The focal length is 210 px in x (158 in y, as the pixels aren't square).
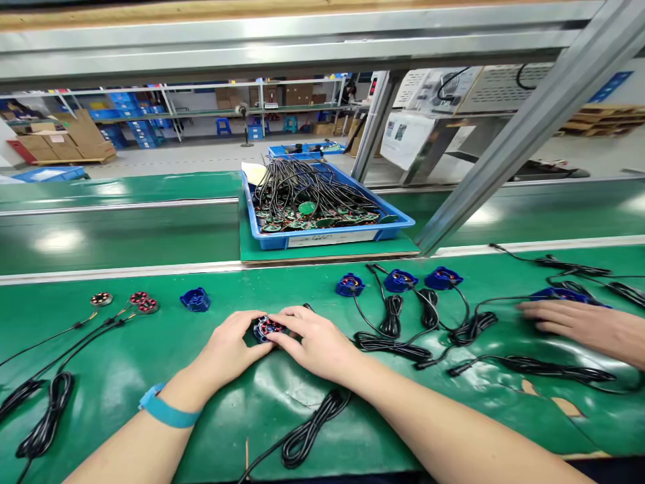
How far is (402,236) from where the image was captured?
0.617m

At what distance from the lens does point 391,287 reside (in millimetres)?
517

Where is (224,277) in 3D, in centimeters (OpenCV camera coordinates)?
(-23.4, 11.4, 46.4)

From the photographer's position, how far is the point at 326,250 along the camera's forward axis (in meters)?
0.544

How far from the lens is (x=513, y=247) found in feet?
2.402

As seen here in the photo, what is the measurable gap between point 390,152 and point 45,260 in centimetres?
199.3

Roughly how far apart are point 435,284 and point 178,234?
85.8 centimetres

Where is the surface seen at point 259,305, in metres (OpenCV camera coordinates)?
(-0.130, 0.176, 0.420)

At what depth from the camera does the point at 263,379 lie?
0.315 m

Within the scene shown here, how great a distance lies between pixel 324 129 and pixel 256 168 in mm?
4918

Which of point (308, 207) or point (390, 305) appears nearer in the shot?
point (390, 305)

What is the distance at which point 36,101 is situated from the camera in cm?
389.0

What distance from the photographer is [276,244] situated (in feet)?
1.614

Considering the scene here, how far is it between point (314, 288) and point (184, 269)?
32.9cm

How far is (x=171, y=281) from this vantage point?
16.87 inches

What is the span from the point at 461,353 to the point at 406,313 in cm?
10.1

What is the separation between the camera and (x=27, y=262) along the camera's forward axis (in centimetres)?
84.2

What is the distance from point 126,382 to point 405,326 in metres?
0.488

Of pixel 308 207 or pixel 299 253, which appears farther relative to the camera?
pixel 308 207

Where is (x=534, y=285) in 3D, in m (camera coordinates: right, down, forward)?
(0.440, 0.125, 0.606)

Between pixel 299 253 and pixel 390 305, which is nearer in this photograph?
pixel 390 305
